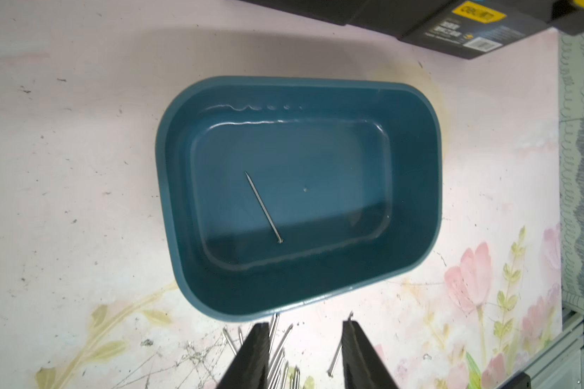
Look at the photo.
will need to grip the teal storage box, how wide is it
163 mm
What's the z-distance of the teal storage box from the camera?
261 mm
